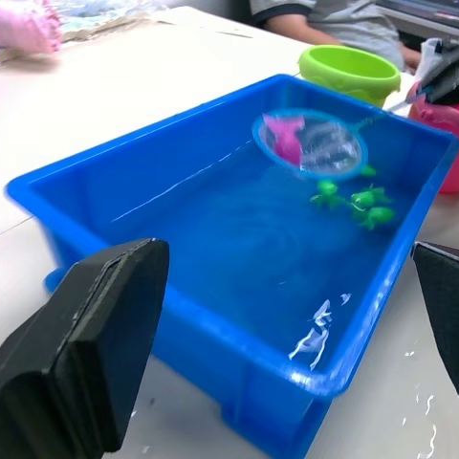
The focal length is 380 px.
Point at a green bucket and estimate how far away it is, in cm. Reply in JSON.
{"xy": [353, 64], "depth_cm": 46.9}
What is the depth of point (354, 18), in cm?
101.0
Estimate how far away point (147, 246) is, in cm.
8.3
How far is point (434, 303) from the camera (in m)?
0.09
